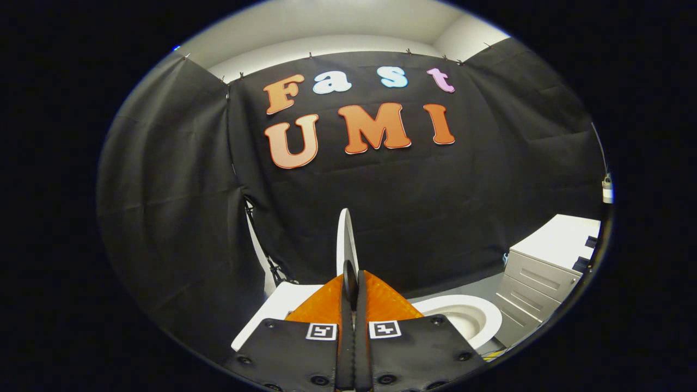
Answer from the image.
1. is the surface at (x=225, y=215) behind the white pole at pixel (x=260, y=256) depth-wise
No.
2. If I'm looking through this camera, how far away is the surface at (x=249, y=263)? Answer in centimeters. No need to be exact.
99
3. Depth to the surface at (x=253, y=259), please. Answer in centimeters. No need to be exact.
104
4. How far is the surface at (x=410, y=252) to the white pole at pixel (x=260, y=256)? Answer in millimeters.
1069
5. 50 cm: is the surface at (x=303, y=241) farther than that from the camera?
Yes.
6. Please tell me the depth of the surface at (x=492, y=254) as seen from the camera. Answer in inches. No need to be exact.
43
